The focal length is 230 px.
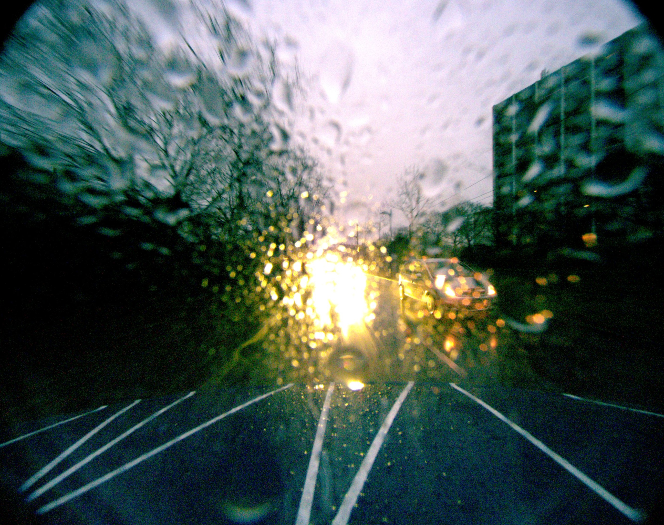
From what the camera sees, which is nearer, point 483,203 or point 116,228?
point 116,228

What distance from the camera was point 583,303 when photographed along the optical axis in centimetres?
754

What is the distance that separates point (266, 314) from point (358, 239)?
3581cm

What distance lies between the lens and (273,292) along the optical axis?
1121 centimetres

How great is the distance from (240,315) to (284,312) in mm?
1611

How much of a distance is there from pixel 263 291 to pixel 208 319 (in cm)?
501

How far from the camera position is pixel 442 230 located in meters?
53.1

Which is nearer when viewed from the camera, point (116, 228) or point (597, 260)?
point (116, 228)

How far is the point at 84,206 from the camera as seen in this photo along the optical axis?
6657 mm

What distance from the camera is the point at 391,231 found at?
21.9 m

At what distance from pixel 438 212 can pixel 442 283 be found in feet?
165

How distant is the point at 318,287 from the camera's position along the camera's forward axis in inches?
596

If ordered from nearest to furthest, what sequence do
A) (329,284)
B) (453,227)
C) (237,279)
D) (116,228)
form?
(116,228) < (237,279) < (329,284) < (453,227)

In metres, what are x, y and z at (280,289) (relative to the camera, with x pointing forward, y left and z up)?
(12.60, 2.84, -1.32)

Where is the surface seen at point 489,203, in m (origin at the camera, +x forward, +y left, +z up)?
(41.30, -27.73, 10.82)

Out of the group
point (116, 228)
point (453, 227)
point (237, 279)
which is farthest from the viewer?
point (453, 227)

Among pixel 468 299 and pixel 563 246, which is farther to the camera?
pixel 563 246

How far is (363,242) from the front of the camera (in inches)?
1476

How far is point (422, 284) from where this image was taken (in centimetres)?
726

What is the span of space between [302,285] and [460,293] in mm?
11043

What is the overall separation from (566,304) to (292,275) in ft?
58.7

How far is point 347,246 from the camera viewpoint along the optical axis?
188 ft

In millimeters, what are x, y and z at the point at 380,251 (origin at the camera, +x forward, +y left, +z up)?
(27057, -5515, 1543)
